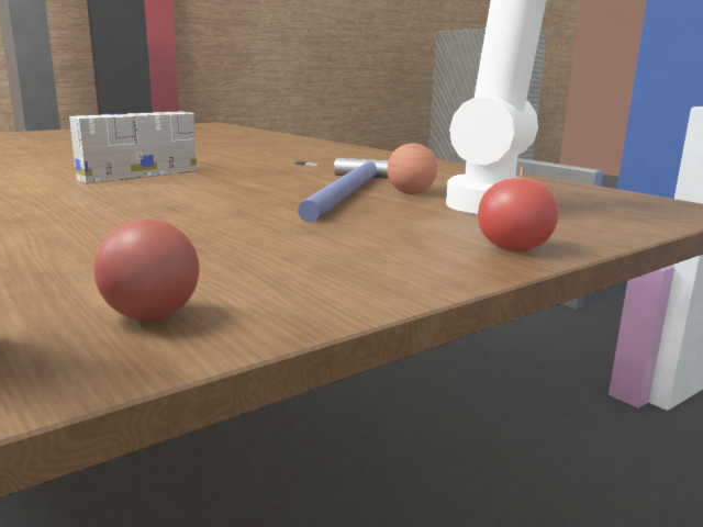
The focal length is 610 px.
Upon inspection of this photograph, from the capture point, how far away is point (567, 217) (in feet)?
2.337

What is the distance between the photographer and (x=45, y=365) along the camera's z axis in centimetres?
34.0

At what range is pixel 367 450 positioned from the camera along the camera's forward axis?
1392 millimetres

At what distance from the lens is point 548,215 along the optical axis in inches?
21.56

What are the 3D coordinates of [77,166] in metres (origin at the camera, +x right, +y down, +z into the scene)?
(-0.394, -0.140, 0.868)

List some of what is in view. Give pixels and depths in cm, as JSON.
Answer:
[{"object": "hammer", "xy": [342, 186], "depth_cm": 75.5}, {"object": "ball", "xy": [412, 168], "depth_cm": 78.8}, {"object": "box", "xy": [133, 145], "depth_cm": 89.0}]

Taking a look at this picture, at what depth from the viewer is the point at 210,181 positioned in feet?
2.920

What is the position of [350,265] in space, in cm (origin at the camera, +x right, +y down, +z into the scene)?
(-0.1, 0.1, 52.7)

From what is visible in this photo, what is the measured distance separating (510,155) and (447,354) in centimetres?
124.1

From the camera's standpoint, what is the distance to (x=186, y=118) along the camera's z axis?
938mm

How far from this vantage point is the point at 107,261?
1.215 ft

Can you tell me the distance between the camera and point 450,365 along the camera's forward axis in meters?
1.808

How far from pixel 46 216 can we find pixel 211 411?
443 mm
